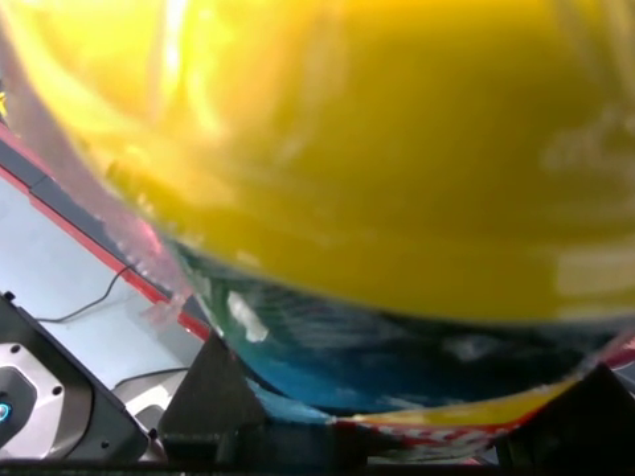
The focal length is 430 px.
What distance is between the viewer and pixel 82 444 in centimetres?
37.1

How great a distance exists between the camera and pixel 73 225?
1.297m

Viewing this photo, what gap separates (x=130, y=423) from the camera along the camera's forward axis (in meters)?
0.388

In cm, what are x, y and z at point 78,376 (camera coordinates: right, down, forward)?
(-21.1, 12.3, 40.0)

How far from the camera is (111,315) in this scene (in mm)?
1229

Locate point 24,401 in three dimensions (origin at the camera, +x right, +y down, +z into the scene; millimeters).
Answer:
(-243, 136, 378)

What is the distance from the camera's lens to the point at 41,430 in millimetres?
368

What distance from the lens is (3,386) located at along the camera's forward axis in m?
0.384

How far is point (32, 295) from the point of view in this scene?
1278mm

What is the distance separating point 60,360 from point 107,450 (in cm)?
9.4

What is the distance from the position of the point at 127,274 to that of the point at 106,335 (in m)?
0.173

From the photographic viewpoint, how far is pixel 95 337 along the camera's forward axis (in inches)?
47.70

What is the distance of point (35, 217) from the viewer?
136.8 cm

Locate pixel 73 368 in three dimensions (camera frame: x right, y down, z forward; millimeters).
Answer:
(-219, 118, 405)
